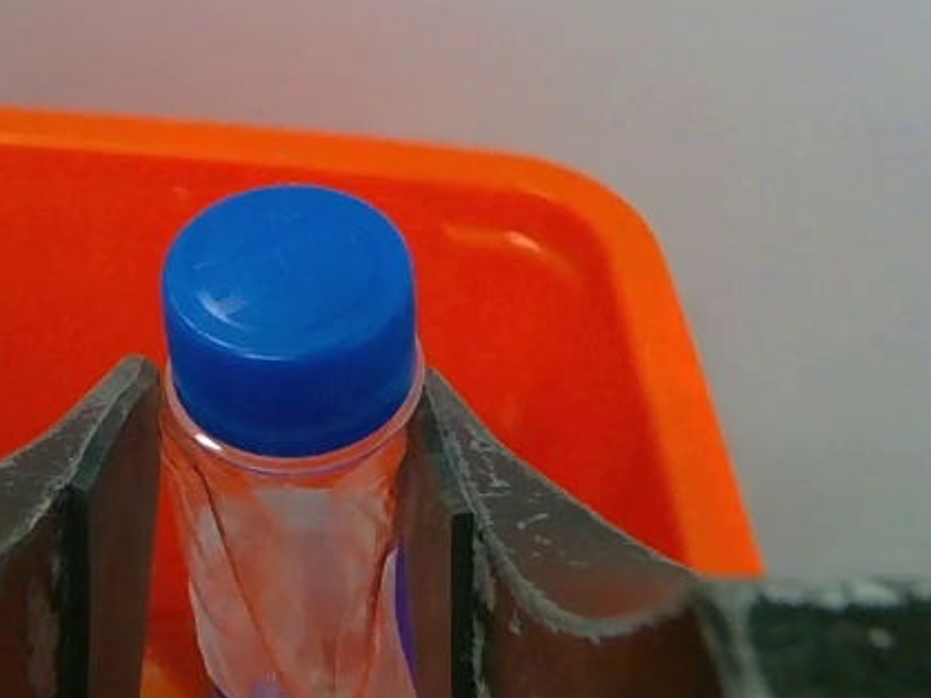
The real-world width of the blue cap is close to 2.9 cm.
